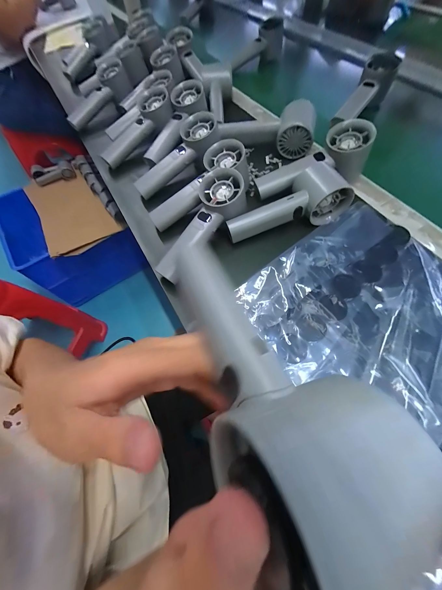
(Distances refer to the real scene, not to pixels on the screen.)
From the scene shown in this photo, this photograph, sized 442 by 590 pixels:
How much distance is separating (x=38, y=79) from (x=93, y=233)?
596 mm

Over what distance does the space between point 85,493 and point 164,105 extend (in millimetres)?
570

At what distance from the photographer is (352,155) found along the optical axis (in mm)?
292

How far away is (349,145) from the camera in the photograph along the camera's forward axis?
29.3 cm

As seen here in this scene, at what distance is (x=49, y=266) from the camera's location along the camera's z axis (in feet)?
2.87

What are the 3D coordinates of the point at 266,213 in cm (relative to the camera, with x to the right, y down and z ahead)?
(5.8, -10.5, 28.6)

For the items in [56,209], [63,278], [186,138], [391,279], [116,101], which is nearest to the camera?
[391,279]

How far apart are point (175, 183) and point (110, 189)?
0.356 feet

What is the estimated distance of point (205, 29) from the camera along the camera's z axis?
801 millimetres

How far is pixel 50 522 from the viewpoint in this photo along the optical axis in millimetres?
187

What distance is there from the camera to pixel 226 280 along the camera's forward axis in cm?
31.8

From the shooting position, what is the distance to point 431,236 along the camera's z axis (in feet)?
0.94

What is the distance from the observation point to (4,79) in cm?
81.2

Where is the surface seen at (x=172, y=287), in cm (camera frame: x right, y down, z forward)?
(-6.8, -1.1, 31.1)

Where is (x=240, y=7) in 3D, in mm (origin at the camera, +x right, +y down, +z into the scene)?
(71, -1061, 821)

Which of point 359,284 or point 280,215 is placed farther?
point 280,215

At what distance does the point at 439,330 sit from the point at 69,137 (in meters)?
1.37

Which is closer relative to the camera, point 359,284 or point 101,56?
point 359,284

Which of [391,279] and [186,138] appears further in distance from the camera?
[186,138]

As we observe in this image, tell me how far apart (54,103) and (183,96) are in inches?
30.51

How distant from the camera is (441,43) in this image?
82.8 centimetres

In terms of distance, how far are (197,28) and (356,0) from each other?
50.0 cm

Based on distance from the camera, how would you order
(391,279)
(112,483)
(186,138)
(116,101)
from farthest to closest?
(116,101) > (186,138) > (112,483) > (391,279)
